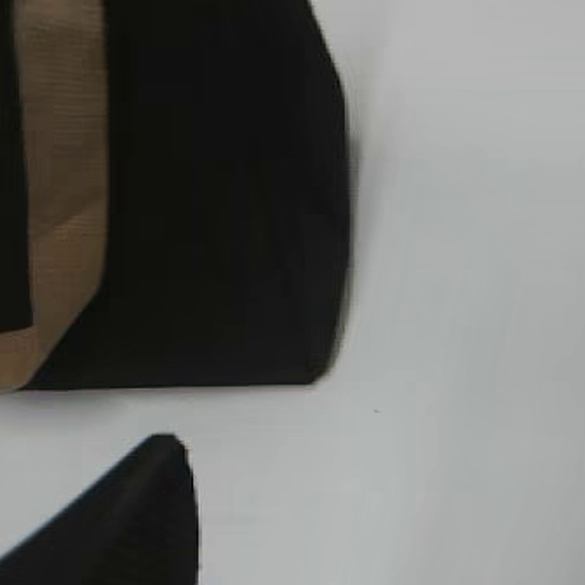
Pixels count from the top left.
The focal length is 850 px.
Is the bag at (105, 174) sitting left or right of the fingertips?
left

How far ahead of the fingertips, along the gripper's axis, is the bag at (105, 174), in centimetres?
around 18.7 centimetres

